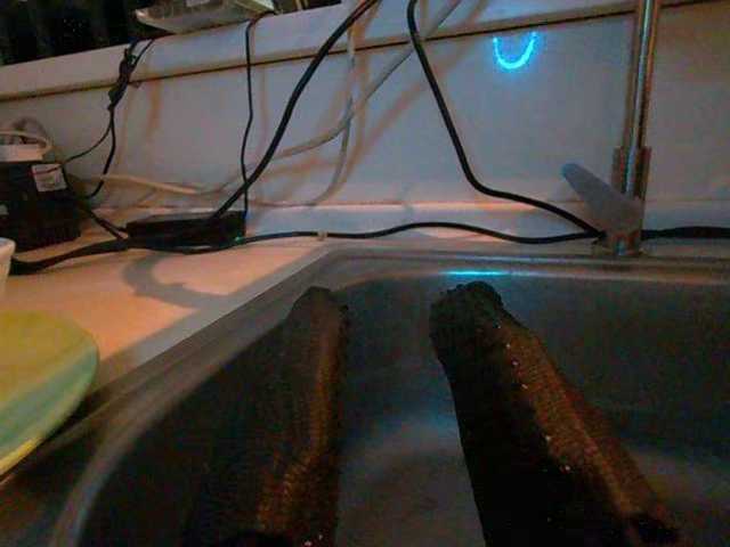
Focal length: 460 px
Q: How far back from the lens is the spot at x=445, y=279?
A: 397 mm
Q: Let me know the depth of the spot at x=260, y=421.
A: 61 mm
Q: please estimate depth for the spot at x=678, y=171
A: 399 mm
